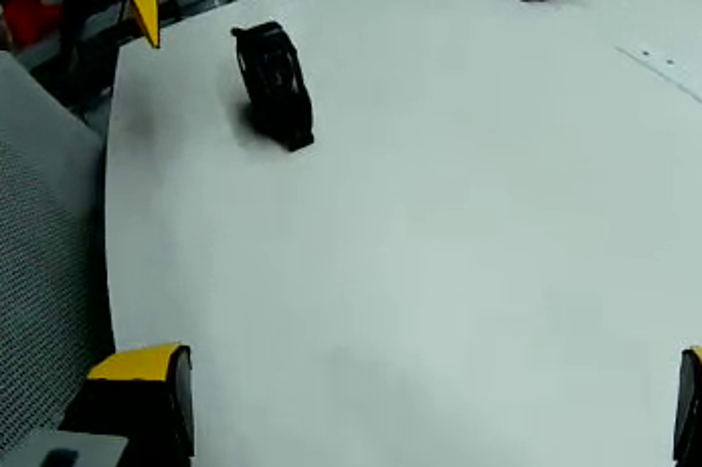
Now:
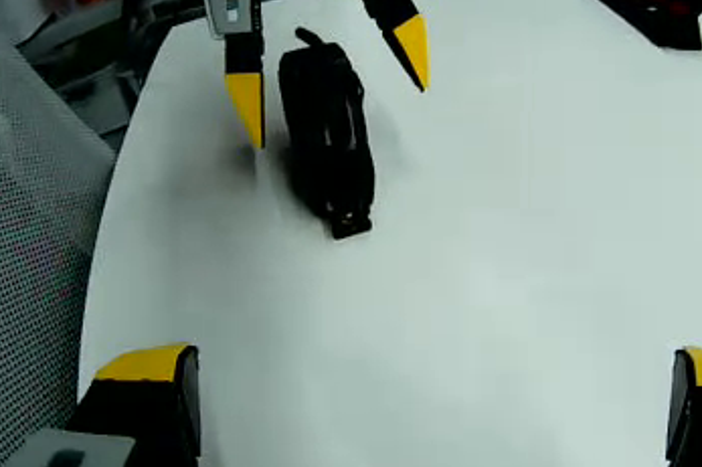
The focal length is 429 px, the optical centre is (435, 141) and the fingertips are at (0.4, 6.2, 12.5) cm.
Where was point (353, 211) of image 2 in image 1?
[300, 132]
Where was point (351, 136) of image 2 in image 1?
[293, 78]
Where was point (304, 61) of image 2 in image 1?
[255, 36]
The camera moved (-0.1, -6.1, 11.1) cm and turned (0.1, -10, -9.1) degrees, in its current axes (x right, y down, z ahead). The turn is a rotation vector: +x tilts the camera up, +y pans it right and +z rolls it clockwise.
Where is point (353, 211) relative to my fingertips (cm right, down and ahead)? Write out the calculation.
Match in image 1: (300, 132)
Lens distortion: small
Corrected for the turn = (300, 132) rotated by (-0.1, 10, 9.1) degrees = (381, 118)
Shift in y = 118 − 211 = -93 px
Pixels from centre = 118 − 141 = -23 px
Depth = (focal length × move down − pixels from centre × move ahead) ÷ shift = (429 × (-6.1) − (-23) × 11.1) ÷ (-93) = (-2616.9 − (-255.3)) ÷ (-93) = -2361.6 ÷ (-93) = 25.4 cm
Right of the camera ≈ -5.0 cm
Down from the camera ≈ 4.2 cm
Offset = (right, down, depth) − fingertips = (-5.0, 4.2, 25.4) − (0.4, 6.2, 12.5) = (-5.4, -2.0, 12.9) cm
Between the fingers? no
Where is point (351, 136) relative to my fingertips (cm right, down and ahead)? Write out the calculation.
Match in image 1: (293, 78)
Lens distortion: too large to triangulate
Depth ≈ 23.4 cm
Right of the camera = (x − centre x) × depth ÷ focal length = (351 − 435) × 23.4 ÷ 429 = -4.6 cm
Down from the camera = (y − centre y) × depth ÷ focal length = (136 − 141) × 23.4 ÷ 429 = -0.3 cm
Offset = (right, down, depth) − fingertips = (-4.6, -0.3, 23.4) − (0.4, 6.2, 12.5) = (-5.0, -6.5, 10.9) cm
Between the fingers? no
